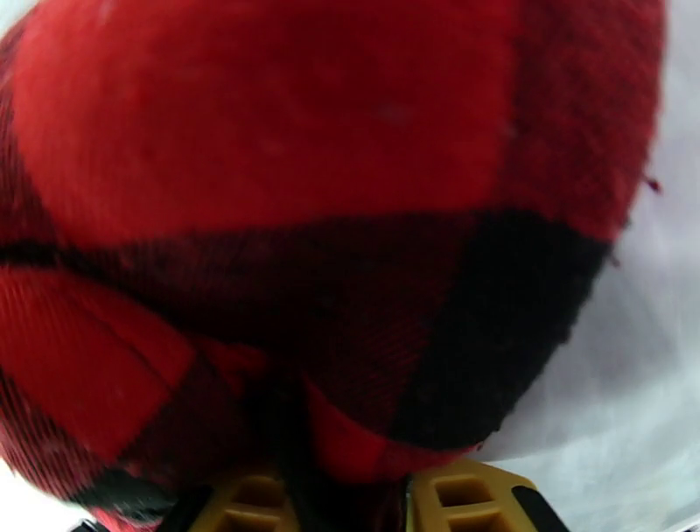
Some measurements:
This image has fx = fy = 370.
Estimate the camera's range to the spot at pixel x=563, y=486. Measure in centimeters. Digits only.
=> 9
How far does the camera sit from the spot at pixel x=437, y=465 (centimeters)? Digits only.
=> 7
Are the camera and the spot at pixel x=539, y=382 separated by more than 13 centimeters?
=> no
